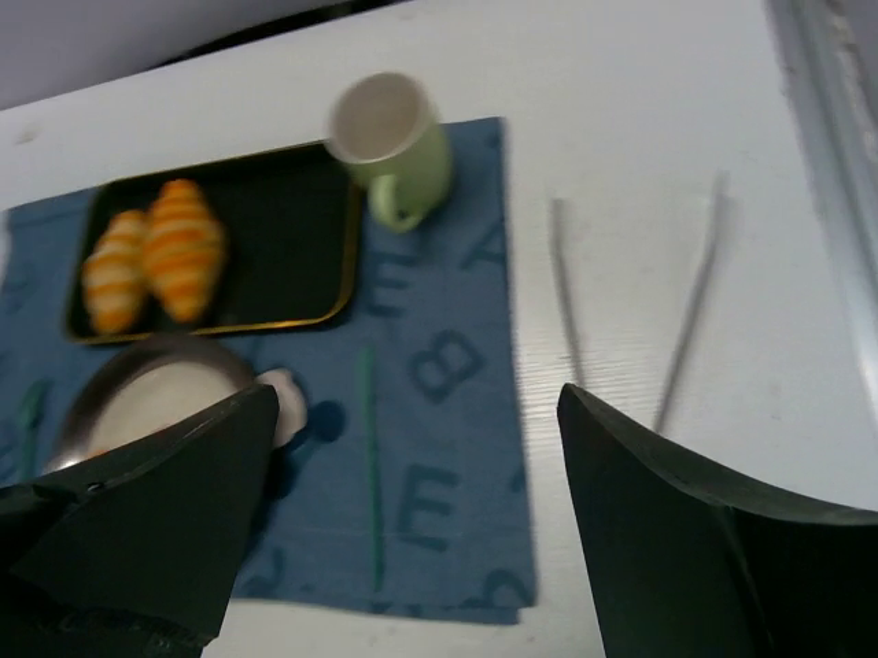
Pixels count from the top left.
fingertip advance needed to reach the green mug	297 mm
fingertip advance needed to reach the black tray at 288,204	343 mm
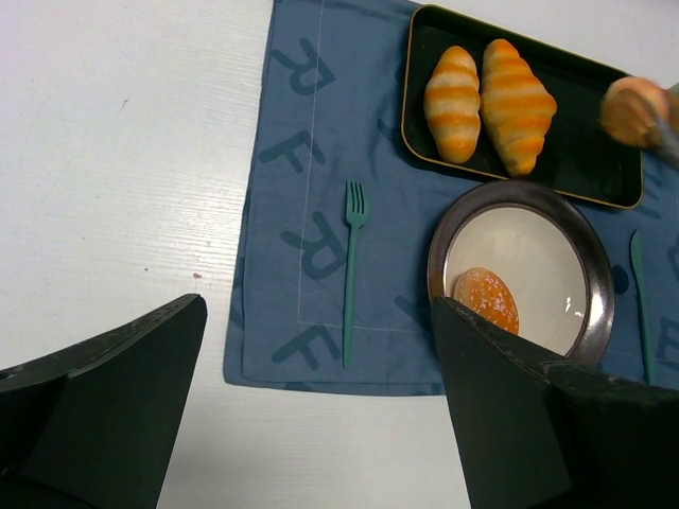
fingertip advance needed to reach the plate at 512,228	223 mm
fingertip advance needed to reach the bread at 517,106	314 mm
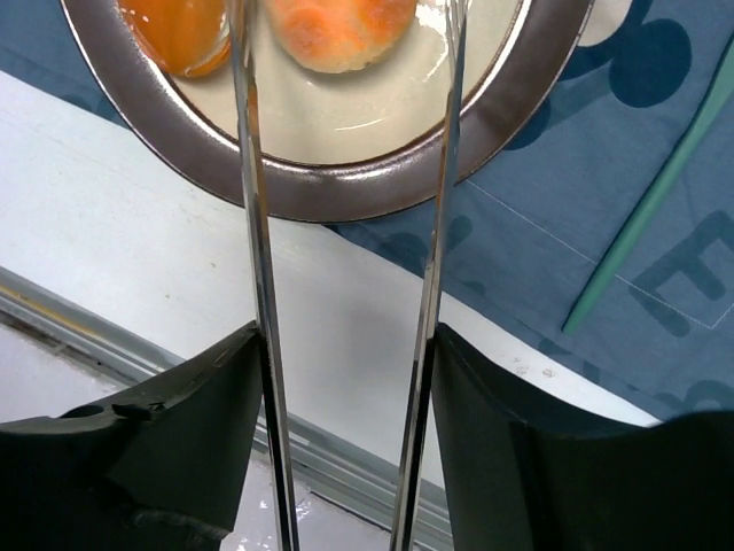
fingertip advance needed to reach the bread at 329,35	103 mm
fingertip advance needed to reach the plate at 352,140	107 mm
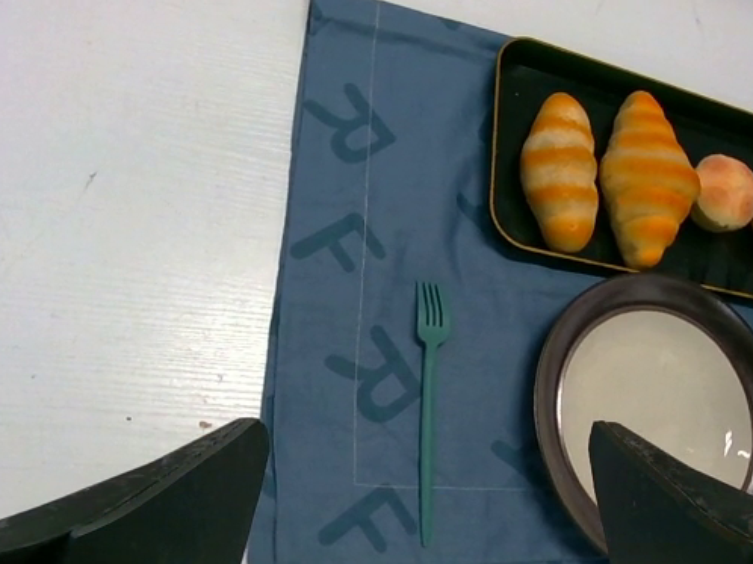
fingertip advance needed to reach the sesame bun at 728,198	332 mm
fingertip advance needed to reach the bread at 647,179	314 mm
